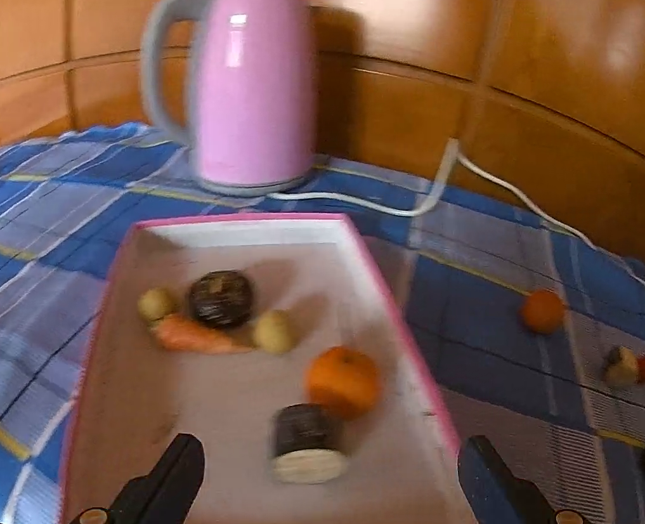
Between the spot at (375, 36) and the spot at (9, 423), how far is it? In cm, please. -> ~56.9 cm
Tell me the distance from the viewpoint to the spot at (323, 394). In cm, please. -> ~18.8 cm
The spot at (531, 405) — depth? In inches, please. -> ~9.0 in
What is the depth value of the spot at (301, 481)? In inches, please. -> ~6.4 in
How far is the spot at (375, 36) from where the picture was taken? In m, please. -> ~0.472 m
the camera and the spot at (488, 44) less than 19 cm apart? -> no
